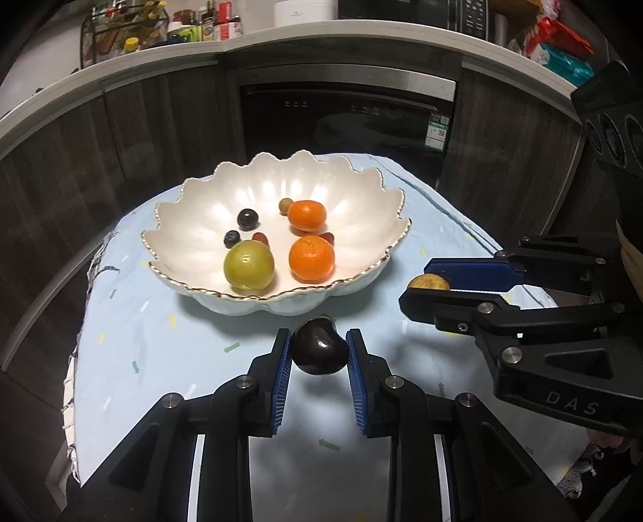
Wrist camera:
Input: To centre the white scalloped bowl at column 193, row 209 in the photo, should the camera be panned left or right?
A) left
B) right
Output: A) left
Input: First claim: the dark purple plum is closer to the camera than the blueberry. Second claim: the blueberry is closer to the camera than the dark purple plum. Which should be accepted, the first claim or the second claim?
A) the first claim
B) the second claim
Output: A) the first claim
